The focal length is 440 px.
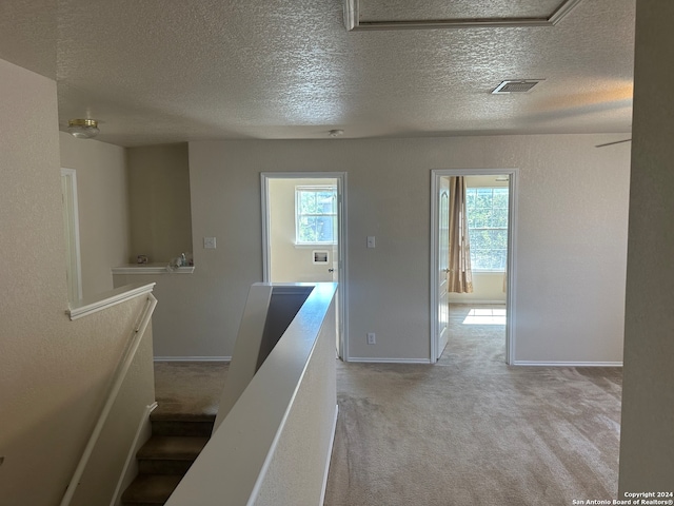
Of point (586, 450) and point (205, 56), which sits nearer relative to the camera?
point (205, 56)

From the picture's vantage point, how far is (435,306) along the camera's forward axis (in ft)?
14.5

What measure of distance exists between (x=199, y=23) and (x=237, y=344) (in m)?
2.05

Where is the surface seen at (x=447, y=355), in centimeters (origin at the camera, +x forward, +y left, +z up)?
(466, -118, -110)

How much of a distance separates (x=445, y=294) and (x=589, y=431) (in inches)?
78.6

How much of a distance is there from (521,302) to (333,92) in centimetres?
294

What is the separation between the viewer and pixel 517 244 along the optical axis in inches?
167

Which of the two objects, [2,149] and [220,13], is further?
[2,149]

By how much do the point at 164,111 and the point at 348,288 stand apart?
92.3 inches

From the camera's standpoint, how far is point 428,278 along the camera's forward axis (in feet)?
14.4

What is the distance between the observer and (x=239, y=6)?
147cm

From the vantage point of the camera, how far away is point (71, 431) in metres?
2.42

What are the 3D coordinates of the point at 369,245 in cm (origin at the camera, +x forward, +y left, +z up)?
(438, -32, 8)

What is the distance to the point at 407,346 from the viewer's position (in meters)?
4.45

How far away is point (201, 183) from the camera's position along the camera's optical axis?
4.38m

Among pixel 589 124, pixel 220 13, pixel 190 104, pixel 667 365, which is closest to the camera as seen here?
pixel 667 365

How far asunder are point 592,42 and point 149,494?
3.59m

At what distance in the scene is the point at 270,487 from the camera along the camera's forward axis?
103 cm

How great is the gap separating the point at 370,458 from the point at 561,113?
2764 millimetres

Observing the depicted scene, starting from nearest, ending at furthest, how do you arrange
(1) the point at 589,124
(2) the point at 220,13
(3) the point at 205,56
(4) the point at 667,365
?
1. (4) the point at 667,365
2. (2) the point at 220,13
3. (3) the point at 205,56
4. (1) the point at 589,124

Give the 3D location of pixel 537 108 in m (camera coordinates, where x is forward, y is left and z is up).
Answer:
(3.01, -1.38, 1.00)

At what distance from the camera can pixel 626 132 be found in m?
4.06

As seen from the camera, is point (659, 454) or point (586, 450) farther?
point (586, 450)
